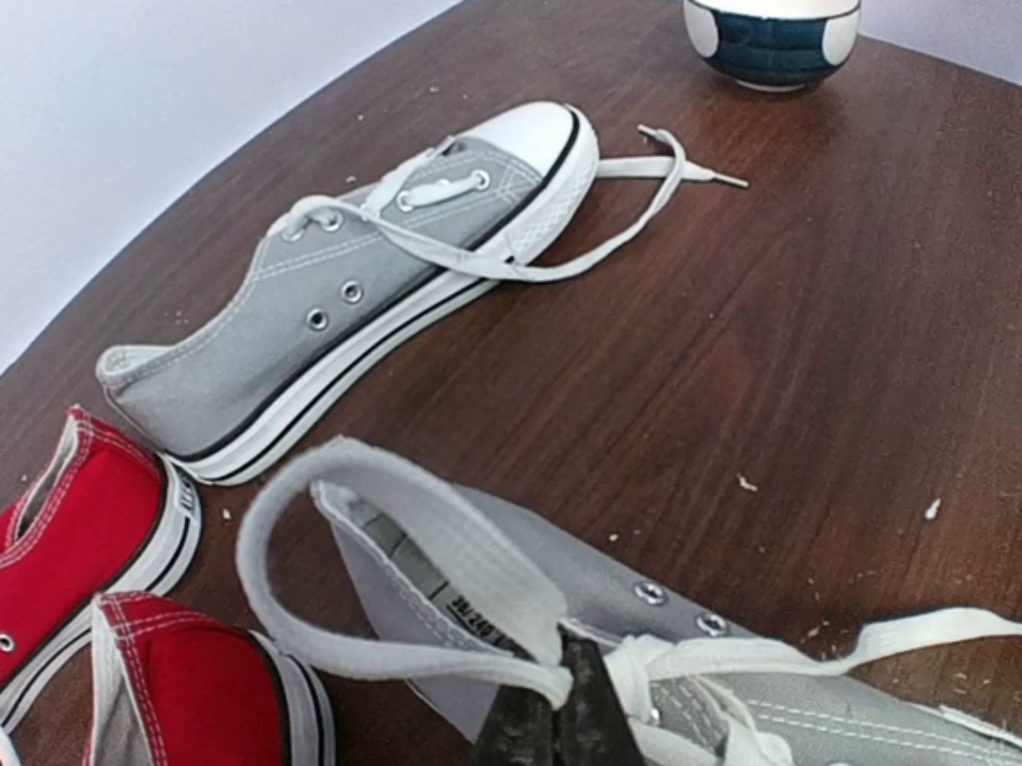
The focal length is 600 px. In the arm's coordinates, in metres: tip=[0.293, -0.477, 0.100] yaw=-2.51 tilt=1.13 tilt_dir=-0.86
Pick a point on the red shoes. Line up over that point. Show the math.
Red shoes: pixel (73, 535)
Where the gripper would land: (603, 715)
Gap right in the image ≈ -0.186 m
Gap up in the image ≈ 0.036 m
Image right, in the arm's axes = (cos(yaw), sin(yaw)) = (cos(-2.51), sin(-2.51)) = (-0.807, -0.590)
Image up, in the arm's axes = (-sin(yaw), cos(yaw)) = (0.590, -0.807)
Move = gap right * image right + gap up * image up = -0.186 * (-0.807, -0.590) + 0.036 * (0.590, -0.807) = (0.171, 0.081) m
New position = tip + move = (0.293, -0.477) + (0.171, 0.081) = (0.464, -0.396) m
Distance to move = sqrt(0.171^2 + 0.081^2) = 0.189 m
Lined up to begin with (within 0.02 m)? 0.189 >= 0.02, so no
